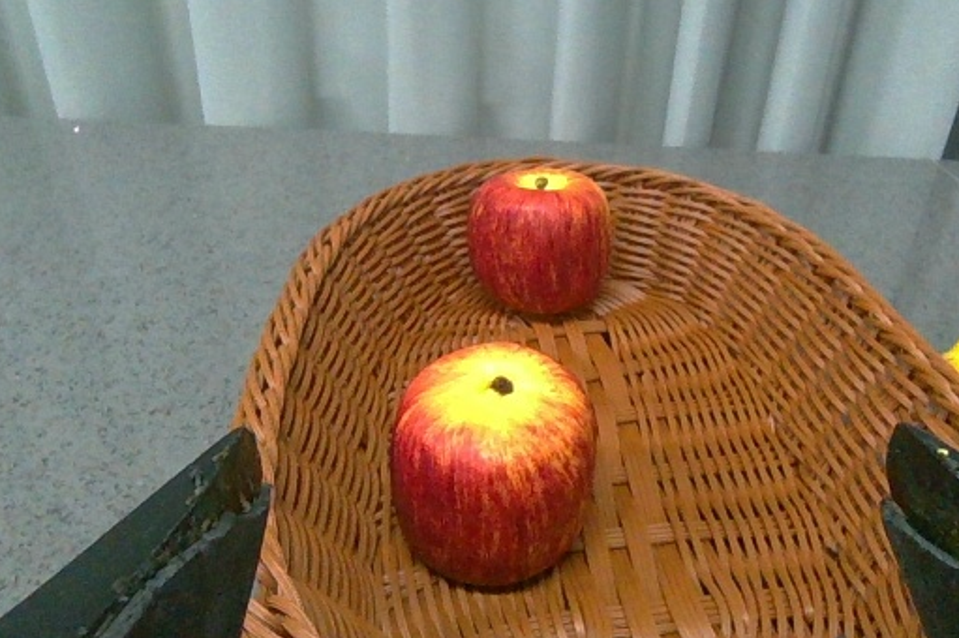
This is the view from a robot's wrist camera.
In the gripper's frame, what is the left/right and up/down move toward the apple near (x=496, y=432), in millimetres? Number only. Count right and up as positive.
(-9, -83)
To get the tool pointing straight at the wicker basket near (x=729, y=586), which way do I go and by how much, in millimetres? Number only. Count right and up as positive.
(+67, -143)
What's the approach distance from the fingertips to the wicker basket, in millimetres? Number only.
82
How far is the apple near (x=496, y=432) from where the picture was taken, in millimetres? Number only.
221
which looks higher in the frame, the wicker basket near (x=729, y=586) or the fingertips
the fingertips
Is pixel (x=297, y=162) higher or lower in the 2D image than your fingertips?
higher
